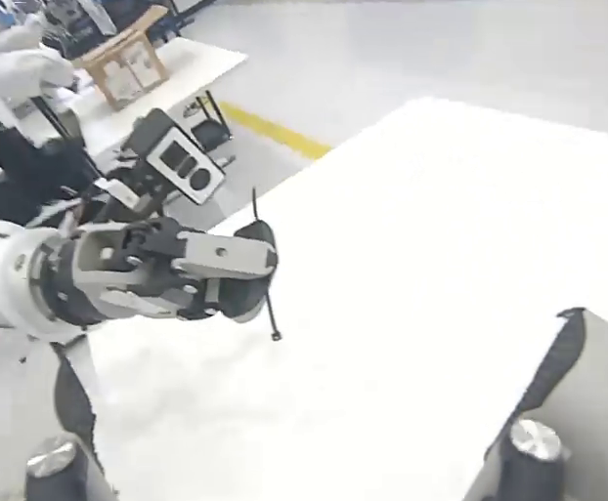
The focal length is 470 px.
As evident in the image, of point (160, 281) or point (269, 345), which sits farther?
point (269, 345)

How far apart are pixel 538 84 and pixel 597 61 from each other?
0.653 feet

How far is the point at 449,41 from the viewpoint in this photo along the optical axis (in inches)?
93.11

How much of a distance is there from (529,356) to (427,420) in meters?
0.089

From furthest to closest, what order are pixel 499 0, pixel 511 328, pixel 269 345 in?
pixel 499 0, pixel 269 345, pixel 511 328

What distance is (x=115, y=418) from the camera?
418 millimetres

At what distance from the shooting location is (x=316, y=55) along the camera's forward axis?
9.824ft

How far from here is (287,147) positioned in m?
2.280

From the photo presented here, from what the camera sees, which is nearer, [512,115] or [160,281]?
[160,281]

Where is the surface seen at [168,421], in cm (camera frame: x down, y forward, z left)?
(16.3, 39.4, 12.5)

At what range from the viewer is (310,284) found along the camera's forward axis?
46.4 cm

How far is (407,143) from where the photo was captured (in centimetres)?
60.4

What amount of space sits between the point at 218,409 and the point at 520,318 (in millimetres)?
268

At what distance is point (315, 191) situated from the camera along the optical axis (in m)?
0.597

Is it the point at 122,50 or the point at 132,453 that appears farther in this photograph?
the point at 122,50

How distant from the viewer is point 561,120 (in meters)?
1.601

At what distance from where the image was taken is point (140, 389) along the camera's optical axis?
1.439 feet

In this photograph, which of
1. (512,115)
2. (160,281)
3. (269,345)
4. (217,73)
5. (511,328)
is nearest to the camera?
(160,281)

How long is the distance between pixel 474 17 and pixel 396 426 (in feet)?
8.543

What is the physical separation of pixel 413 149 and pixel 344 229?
6.09 inches

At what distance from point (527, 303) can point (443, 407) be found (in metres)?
0.113

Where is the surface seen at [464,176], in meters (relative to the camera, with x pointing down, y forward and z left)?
(-0.077, 0.507, -0.181)

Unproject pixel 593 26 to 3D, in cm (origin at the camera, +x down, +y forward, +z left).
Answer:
(-86.3, 192.4, -116.1)
